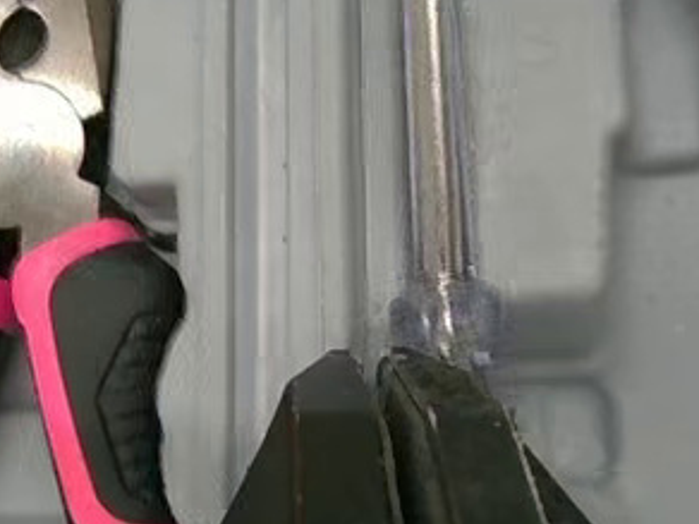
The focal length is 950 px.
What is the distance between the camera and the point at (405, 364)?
0.092 meters
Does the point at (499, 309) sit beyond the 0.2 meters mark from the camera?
no
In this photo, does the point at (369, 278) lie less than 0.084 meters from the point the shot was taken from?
no
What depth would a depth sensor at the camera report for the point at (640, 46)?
0.120 meters
